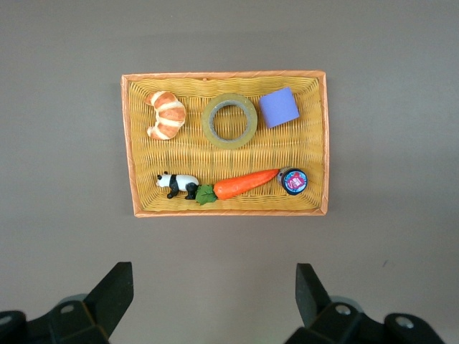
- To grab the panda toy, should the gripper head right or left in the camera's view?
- Left.
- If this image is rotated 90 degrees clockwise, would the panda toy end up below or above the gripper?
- Above.
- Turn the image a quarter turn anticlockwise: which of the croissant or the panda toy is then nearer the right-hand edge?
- The panda toy.
